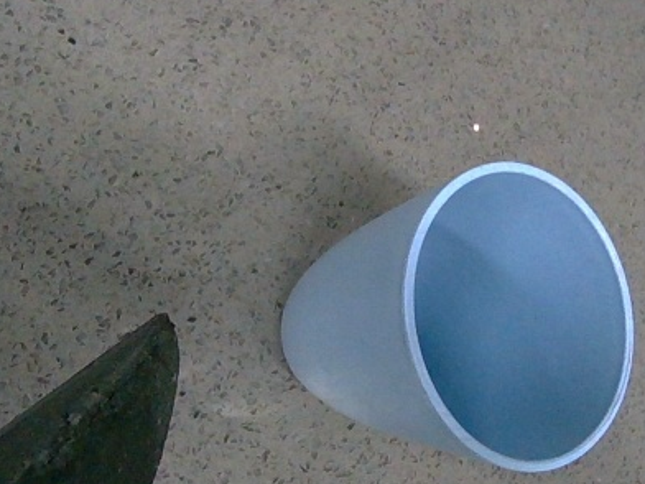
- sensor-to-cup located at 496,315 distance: 217 mm
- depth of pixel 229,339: 233 mm
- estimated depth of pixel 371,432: 252 mm
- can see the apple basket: no
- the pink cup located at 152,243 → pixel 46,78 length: not found
